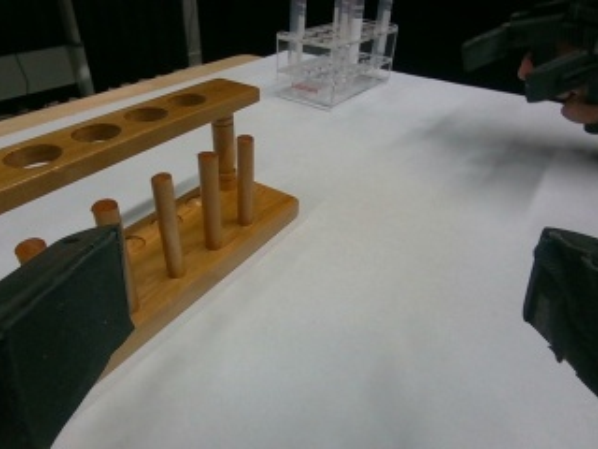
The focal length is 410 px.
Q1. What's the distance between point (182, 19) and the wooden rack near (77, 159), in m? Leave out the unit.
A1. 2.683

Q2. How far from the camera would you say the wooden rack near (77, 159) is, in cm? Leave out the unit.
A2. 16.7

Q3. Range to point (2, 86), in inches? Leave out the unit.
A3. 58.6

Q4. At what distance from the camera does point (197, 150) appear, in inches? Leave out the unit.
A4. 14.6

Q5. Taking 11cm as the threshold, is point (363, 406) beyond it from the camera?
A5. Yes

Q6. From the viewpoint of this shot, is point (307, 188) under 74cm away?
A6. Yes

